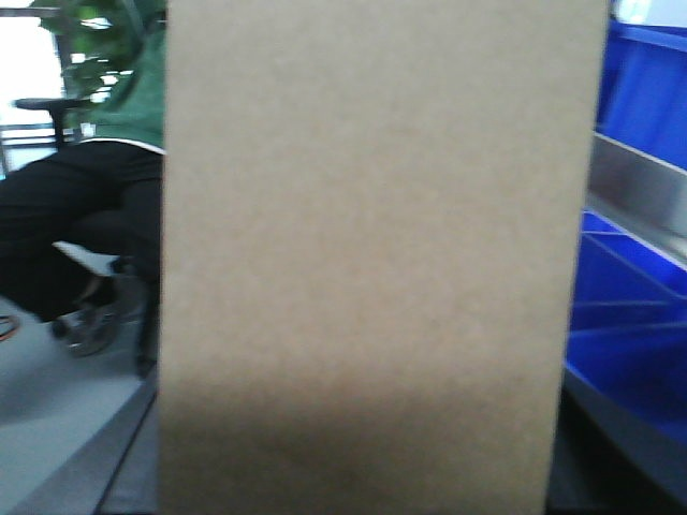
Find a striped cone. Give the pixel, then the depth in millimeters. not in frame
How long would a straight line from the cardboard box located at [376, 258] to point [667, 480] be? 43mm
